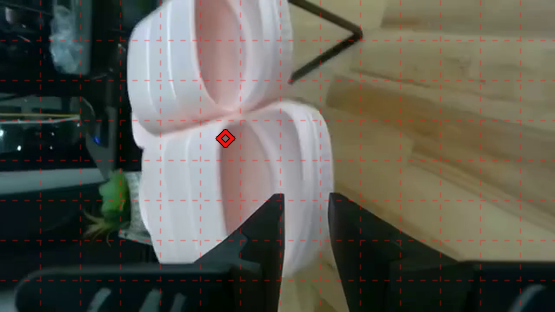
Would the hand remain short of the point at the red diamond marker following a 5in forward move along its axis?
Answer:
No.
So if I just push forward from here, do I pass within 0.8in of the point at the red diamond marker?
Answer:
No.
